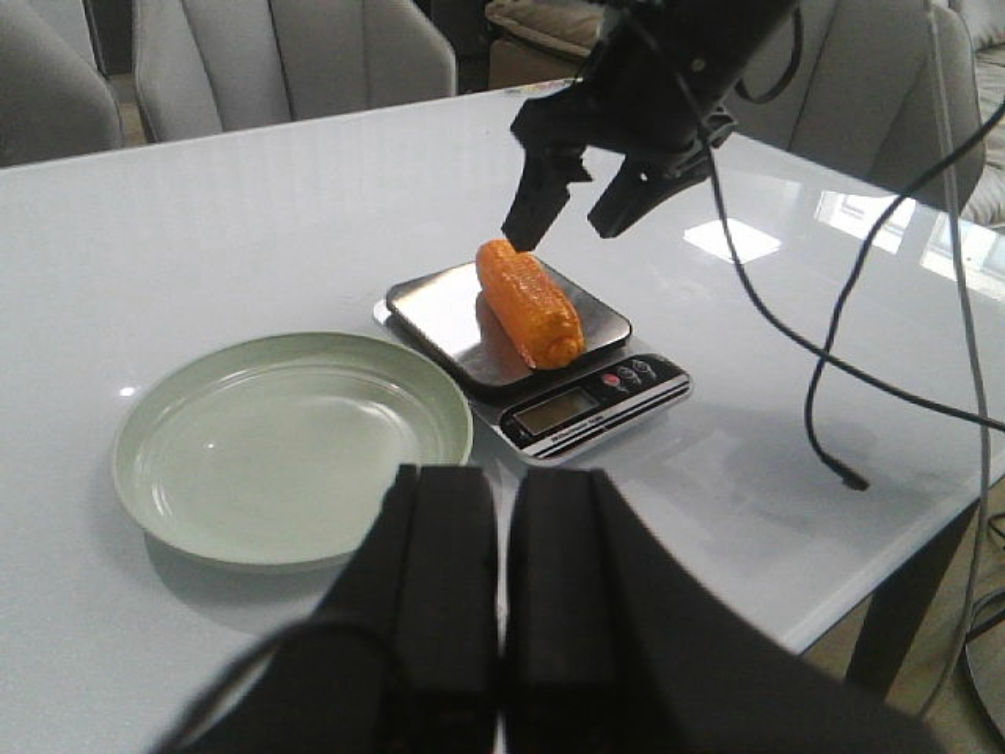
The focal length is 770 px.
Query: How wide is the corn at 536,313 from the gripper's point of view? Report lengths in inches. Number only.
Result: 1.7
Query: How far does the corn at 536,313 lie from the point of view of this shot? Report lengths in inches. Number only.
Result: 18.8
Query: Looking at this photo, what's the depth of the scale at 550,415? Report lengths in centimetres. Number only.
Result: 47.7
